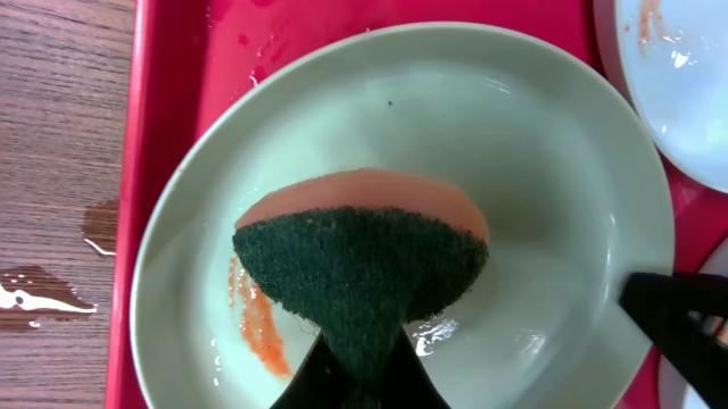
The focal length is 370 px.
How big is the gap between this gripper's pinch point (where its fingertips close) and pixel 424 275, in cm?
3.1

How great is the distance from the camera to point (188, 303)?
0.124 m

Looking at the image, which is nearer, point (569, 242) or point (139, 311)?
point (139, 311)

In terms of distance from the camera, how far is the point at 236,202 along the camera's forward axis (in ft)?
0.390

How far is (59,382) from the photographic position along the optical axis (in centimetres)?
12.8

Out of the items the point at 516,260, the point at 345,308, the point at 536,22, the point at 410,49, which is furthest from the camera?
the point at 516,260

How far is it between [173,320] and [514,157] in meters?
0.130

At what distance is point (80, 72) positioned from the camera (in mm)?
106

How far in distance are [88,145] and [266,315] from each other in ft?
0.259

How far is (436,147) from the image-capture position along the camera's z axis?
0.125 meters

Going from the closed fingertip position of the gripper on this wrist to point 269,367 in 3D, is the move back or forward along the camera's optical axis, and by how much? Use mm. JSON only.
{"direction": "forward", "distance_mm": 44}

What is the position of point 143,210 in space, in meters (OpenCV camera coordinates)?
(-0.065, 0.002, 0.107)

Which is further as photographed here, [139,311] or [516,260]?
[516,260]

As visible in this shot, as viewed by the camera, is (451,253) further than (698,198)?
No

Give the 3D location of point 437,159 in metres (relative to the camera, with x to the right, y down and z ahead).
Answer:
(0.025, -0.016, 0.127)

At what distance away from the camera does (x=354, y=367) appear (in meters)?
0.068

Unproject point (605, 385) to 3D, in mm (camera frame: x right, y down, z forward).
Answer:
(101, 76, 153)

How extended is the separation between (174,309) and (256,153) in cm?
5.8

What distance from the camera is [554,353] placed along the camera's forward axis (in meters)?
0.163

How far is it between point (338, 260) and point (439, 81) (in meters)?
0.072

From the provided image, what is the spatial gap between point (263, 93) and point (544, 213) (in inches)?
4.37

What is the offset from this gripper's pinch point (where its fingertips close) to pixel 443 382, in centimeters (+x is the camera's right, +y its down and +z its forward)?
(3.4, 4.2, 6.1)

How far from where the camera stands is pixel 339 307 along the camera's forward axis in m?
0.073

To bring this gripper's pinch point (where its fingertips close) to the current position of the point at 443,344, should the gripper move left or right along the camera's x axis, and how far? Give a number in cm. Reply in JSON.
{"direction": "right", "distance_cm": 3.3}

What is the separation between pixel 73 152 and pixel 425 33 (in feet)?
0.360

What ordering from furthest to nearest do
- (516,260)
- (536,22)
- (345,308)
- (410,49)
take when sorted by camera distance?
(516,260) > (536,22) > (410,49) > (345,308)

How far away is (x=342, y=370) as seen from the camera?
66mm
